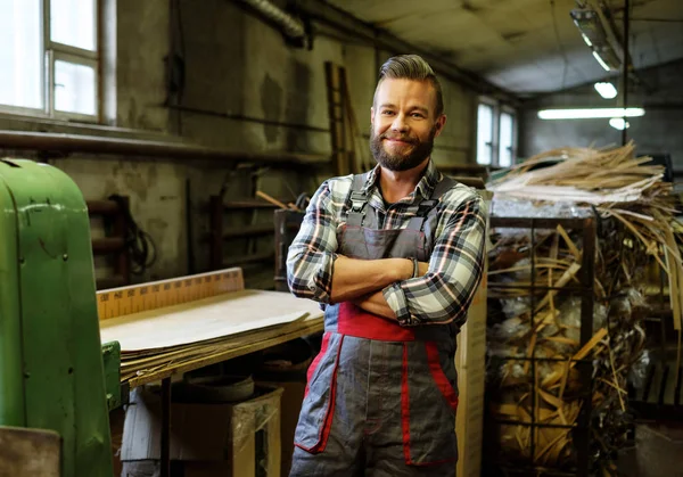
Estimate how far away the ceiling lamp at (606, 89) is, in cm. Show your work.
Edges: (595, 90), (616, 90)
Real size ≈ 23.3 cm
Size in the image = 616 − 595 = 21 px
Focal length ≈ 760 px
Distance = focal length × real size / size in the image = 760 × 23.3 / 21 = 843.2 cm
